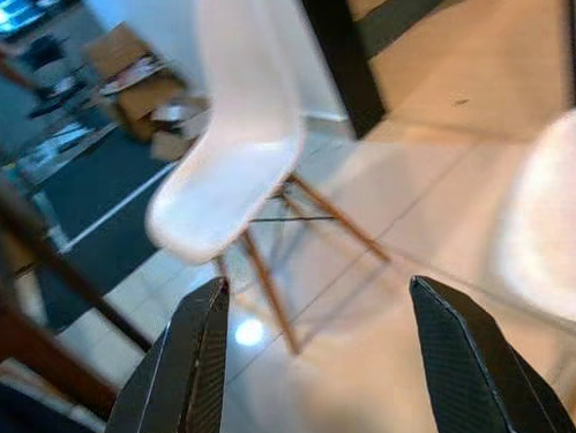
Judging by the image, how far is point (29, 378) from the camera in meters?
0.538

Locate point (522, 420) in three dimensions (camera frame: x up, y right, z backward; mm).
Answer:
(-30, 35, -69)

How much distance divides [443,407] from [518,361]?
0.76 inches

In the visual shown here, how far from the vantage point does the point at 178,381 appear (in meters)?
0.076

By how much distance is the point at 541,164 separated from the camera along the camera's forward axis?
71.3 cm

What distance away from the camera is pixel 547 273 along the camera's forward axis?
57.6 cm

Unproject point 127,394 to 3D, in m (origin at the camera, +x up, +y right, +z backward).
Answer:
(-0.029, -0.026, -0.075)

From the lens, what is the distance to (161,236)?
3.487ft

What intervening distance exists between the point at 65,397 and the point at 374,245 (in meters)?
0.845

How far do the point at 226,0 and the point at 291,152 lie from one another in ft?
1.067

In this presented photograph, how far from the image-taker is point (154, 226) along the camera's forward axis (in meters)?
1.111

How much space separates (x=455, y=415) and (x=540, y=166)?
71.9cm

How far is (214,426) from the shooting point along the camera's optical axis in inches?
3.23

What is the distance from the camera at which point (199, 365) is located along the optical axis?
79 millimetres

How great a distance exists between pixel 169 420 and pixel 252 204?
0.875m

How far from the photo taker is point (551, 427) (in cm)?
6.9

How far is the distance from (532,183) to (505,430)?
27.79 inches

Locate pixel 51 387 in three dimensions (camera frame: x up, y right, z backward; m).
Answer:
(-0.205, -0.284, -0.556)
